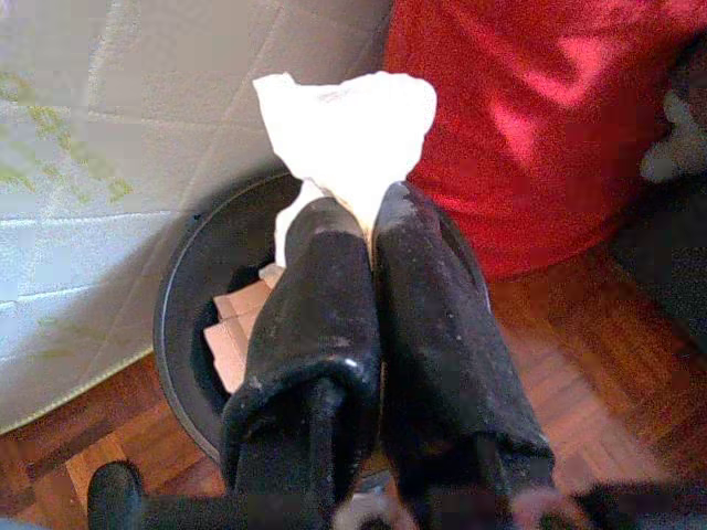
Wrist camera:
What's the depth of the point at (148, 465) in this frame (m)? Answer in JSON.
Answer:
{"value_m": 0.60}
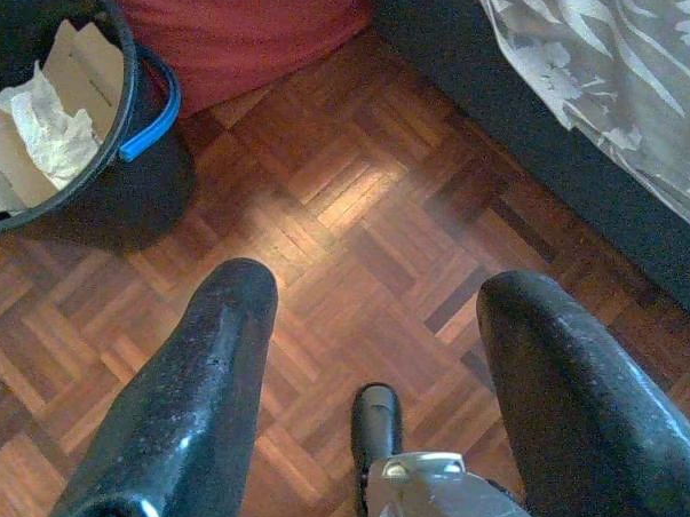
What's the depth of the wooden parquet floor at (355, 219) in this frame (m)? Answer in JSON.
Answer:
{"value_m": 0.70}
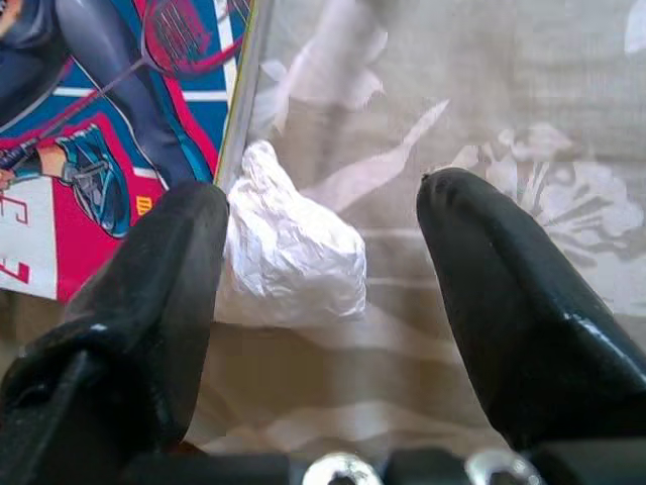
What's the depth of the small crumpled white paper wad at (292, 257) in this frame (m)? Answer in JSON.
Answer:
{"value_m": 0.10}
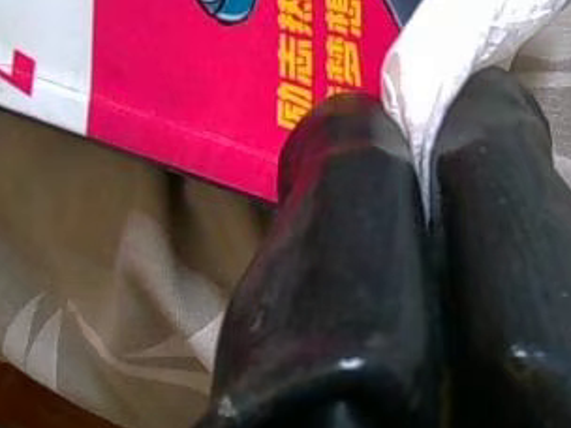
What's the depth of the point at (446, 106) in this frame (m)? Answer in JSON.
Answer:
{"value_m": 0.09}
